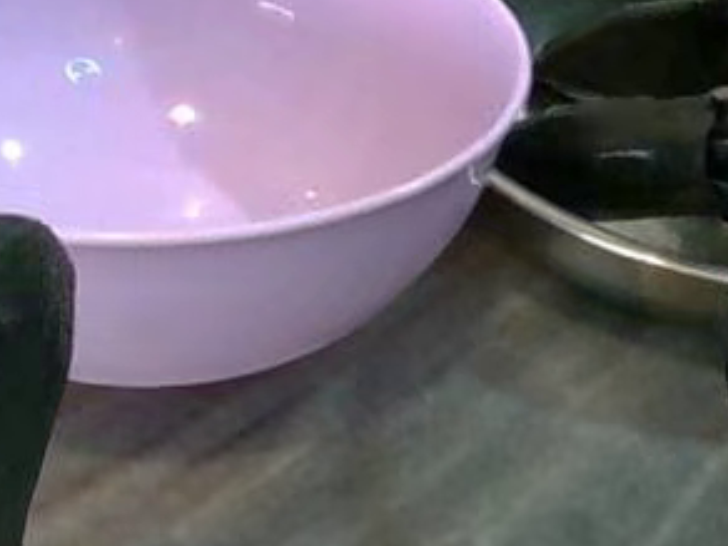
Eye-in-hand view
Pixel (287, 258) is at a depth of 14.7 cm.
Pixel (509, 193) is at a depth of 23.5 cm.
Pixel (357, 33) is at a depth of 24.1 cm.
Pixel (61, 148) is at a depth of 23.7 cm.
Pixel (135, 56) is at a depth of 24.9 cm.
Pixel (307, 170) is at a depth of 24.5 cm.
